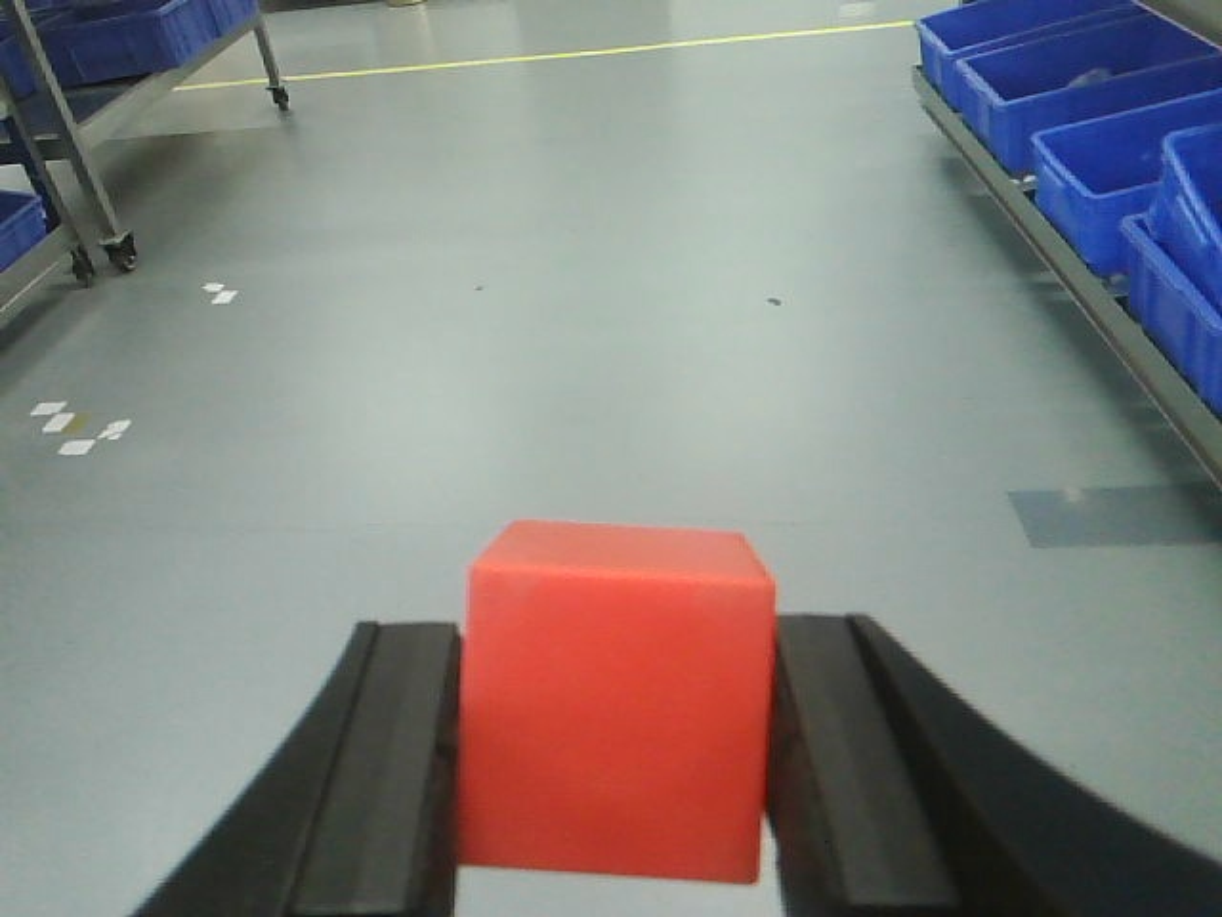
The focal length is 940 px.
open gripper how much for the red block at [617, 648], in mm? Just the number.
35
Which one is closer up, the blue bin at [1054, 96] or the red block at [617, 648]?
red block
